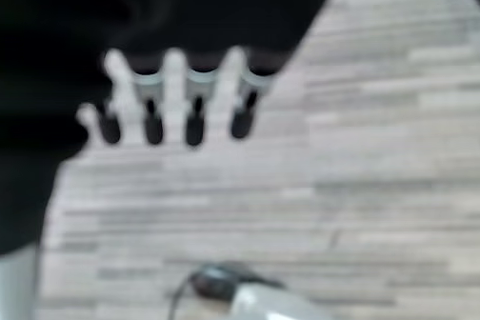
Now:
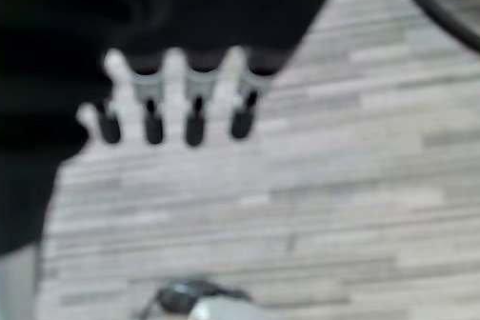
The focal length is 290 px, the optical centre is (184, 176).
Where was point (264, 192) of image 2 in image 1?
[308, 185]
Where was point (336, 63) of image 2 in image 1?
[394, 60]
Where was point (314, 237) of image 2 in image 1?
[360, 234]
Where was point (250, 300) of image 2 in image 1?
[289, 292]
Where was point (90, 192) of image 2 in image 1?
[134, 174]
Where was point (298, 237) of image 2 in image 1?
[343, 233]
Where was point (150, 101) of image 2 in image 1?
on the gripper
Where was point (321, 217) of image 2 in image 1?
[369, 214]
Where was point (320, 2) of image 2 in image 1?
on the gripper
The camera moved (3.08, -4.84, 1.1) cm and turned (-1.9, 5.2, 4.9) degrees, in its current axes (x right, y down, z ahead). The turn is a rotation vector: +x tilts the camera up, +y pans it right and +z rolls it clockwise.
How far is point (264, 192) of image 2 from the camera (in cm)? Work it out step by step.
Same point in image 1: (308, 185)
Lens distortion: small
With the camera's turn undone = (308, 185) rotated by (1.9, -5.2, -4.9) degrees = (278, 166)
Shift in y = 166 − 192 = -26 px
Pixels from centre = 166 − 176 = -10 px
Depth = (focal length × move down − pixels from centre × move ahead) / shift = (290 × (-4.84) − (-10) × 1.1) / (-26) = (-1403.6 − (-11)) / (-26) = -1392.6 / (-26) = 53.6 cm
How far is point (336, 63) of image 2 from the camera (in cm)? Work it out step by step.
Same point in image 1: (394, 60)
Lens distortion: small
With the camera's turn undone = (394, 60) rotated by (1.9, -5.2, -4.9) degrees = (349, 40)
Shift in y = 40 − 63 = -23 px
Pixels from centre = 40 − 176 = -136 px
Depth = (focal length × move down − pixels from centre × move ahead) / shift = (290 × (-4.84) − (-136) × 1.1) / (-23) = (-1403.6 − (-149.6)) / (-23) = -1254 / (-23) = 54.5 cm
